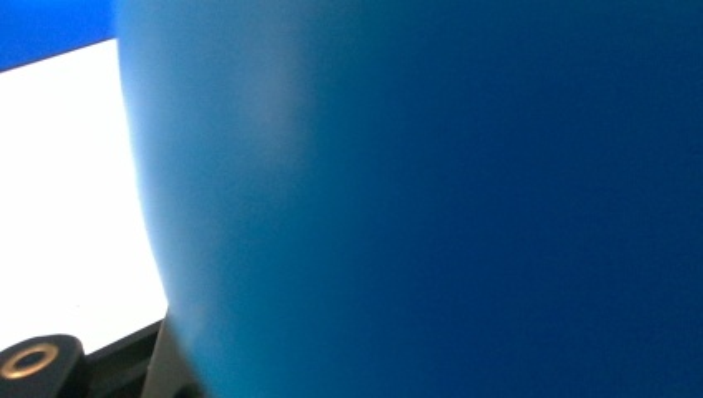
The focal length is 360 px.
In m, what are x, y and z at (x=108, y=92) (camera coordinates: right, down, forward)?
(-0.183, -0.080, 0.269)

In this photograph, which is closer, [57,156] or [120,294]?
[120,294]

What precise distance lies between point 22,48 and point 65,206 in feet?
0.60

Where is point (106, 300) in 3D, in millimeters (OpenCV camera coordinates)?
(-115, 48, 169)

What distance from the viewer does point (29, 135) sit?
0.24 meters

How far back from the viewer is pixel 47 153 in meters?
0.23

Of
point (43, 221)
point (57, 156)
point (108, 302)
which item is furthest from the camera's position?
point (57, 156)

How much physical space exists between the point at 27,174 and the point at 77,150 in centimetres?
2.9

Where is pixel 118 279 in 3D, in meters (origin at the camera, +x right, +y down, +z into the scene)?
(-0.114, 0.040, 0.176)

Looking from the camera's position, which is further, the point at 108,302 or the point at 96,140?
the point at 96,140

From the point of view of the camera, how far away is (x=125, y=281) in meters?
0.17

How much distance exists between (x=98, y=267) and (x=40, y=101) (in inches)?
6.56

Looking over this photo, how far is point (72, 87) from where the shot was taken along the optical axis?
0.27 metres

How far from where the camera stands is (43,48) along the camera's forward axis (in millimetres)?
296

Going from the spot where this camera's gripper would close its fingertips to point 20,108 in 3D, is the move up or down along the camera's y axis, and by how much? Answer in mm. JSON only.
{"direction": "up", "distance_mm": 71}

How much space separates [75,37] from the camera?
307 mm

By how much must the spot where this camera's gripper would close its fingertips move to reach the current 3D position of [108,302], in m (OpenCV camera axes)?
(-0.123, 0.042, 0.056)

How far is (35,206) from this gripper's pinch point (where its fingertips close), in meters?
0.21

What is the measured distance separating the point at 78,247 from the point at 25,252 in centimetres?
2.6

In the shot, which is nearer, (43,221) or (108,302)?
(108,302)

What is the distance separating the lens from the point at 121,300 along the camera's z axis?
0.554ft

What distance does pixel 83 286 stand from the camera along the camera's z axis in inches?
6.81

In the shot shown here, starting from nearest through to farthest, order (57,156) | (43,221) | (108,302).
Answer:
(108,302), (43,221), (57,156)

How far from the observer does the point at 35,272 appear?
0.581 ft

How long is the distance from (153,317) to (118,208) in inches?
2.93

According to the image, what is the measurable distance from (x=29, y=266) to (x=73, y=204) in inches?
1.53
